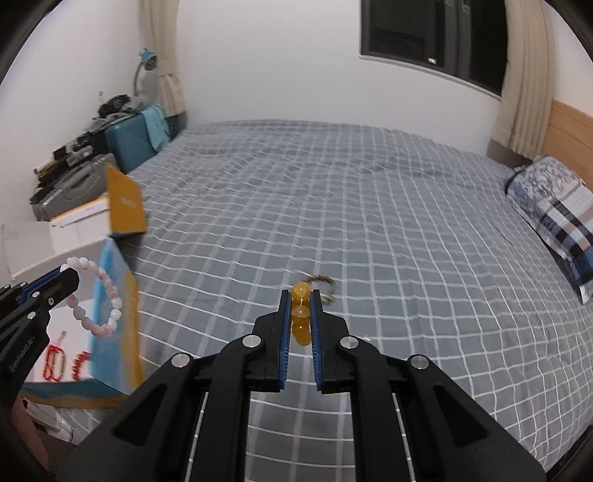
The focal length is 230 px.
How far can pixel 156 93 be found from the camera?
0.896 metres

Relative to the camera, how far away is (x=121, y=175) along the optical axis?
1.069ft

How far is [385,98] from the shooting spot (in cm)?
88.3

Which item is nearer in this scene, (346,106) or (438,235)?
(438,235)

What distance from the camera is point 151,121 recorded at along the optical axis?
0.850 meters

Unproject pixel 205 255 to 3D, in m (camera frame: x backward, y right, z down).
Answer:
(-0.408, -0.186, 0.027)

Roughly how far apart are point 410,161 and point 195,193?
0.782 metres

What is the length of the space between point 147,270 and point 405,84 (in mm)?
1204

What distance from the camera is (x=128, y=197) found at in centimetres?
36.1

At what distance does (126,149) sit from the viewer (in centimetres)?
76.2

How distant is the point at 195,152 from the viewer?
0.874 meters

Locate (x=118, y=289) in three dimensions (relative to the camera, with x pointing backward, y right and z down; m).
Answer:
(-0.254, -0.276, 0.071)

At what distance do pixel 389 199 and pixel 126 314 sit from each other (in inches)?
26.51

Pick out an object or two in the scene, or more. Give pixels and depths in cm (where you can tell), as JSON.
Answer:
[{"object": "yellow bead bracelet", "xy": [300, 315]}, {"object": "box lid", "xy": [123, 208], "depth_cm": 33.4}]

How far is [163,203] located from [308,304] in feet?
2.061

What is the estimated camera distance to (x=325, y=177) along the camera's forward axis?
706mm

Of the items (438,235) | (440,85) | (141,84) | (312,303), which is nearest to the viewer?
(312,303)

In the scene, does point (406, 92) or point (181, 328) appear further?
point (406, 92)
